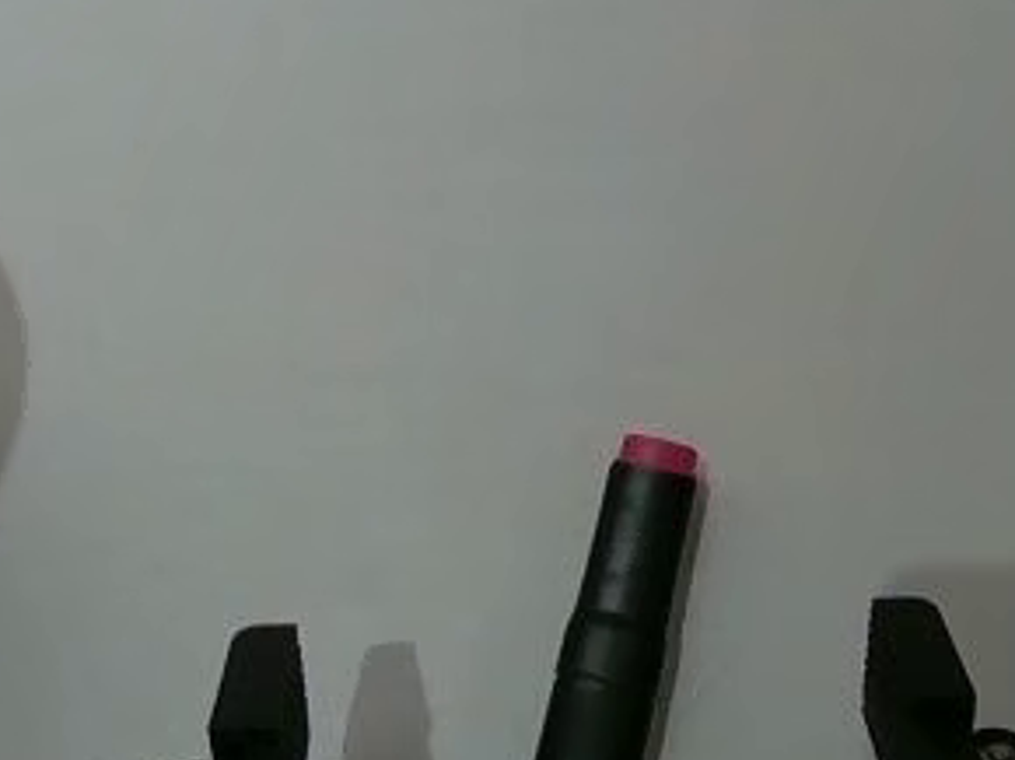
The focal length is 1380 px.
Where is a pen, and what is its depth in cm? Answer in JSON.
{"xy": [617, 656], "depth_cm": 20.2}
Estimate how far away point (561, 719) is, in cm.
20.2
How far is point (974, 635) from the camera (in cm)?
21.7
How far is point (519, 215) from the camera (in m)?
0.251
